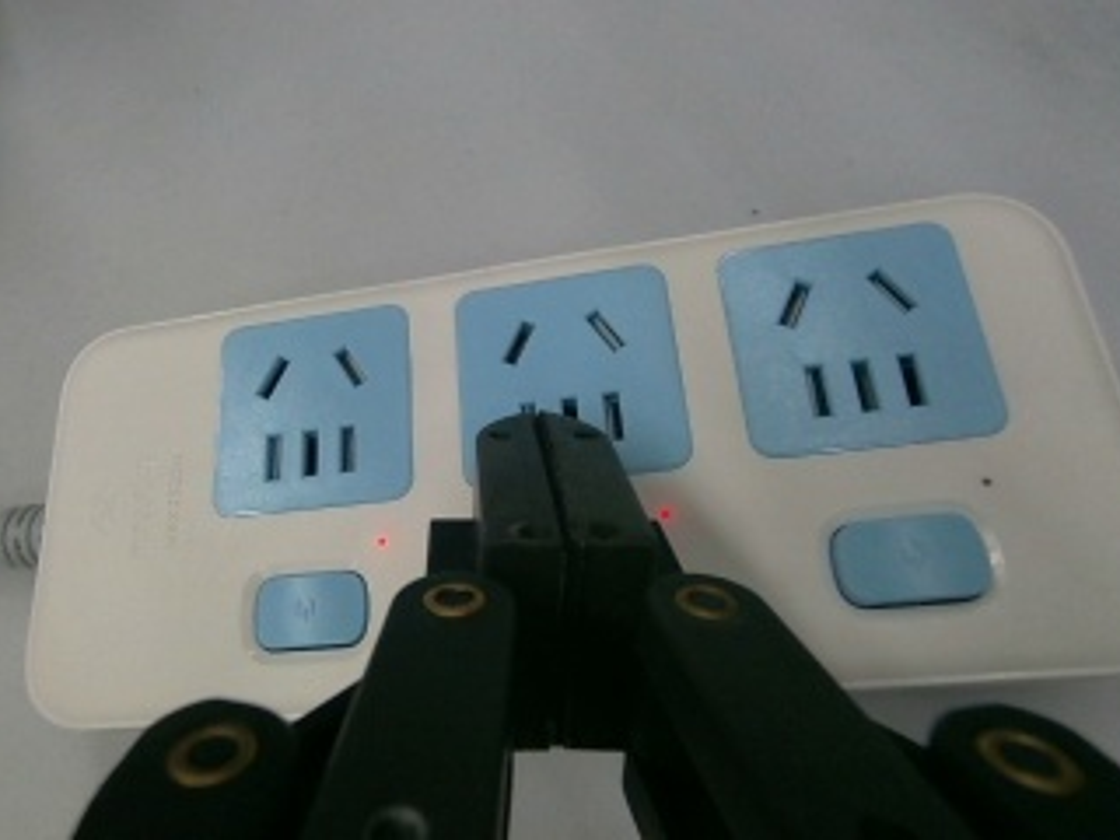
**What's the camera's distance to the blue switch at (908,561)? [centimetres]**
Maybe 9.9 cm.

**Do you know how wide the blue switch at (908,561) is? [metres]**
Around 0.011 m across.

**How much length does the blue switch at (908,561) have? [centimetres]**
1.9 cm end to end.

